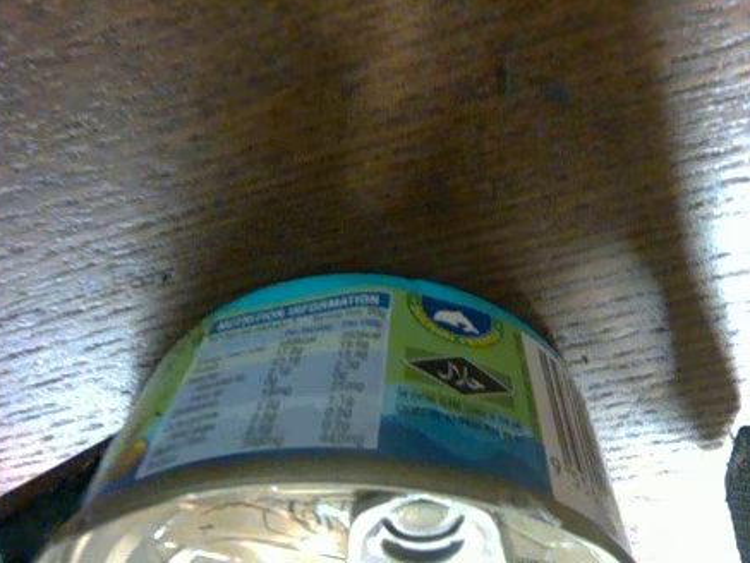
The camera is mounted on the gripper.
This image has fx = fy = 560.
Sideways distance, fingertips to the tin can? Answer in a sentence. Centering the tool tip on the tin can calls for a sideways translation of 0.9 centimeters left.
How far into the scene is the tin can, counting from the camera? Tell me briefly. The tin can sits 5.8 centimeters from the camera.
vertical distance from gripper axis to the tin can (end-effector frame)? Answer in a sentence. Relative to where the jaws point in the wrist view, the tin can is 3.0 centimeters up.
